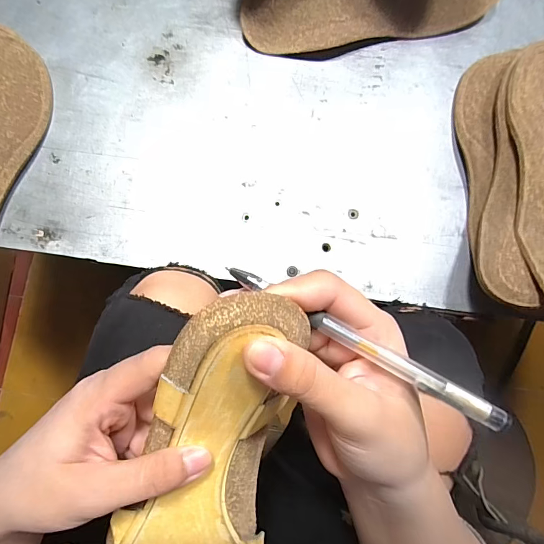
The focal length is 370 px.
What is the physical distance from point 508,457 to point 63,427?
0.951 metres

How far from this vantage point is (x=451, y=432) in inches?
11.31

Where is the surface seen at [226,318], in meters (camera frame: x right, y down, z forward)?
(-0.019, 0.019, 0.148)

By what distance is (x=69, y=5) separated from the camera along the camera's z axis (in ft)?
1.253

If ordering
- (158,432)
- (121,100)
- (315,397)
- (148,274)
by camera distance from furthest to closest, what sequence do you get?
(121,100) → (148,274) → (158,432) → (315,397)

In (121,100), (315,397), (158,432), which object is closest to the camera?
(315,397)

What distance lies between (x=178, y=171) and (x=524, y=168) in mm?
310

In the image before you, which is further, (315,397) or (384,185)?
(384,185)

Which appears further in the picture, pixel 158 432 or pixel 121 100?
pixel 121 100

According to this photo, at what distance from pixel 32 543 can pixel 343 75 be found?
472mm

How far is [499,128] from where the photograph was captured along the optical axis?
359mm

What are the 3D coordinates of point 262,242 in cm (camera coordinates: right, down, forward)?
(-1.2, -2.9, 36.7)

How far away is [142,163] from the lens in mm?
364

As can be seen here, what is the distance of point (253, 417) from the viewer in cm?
18.3

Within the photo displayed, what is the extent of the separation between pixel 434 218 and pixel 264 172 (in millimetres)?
176

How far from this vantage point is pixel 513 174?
34.7cm

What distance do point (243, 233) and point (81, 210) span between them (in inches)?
6.45

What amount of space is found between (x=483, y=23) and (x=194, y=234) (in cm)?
38.1

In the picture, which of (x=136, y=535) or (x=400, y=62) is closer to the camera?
(x=136, y=535)

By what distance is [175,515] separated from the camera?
0.626ft

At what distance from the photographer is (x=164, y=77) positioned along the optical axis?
1.243 ft

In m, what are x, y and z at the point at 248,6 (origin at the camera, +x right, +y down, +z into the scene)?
(-0.026, -0.267, 0.373)

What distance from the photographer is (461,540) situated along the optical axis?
0.750ft
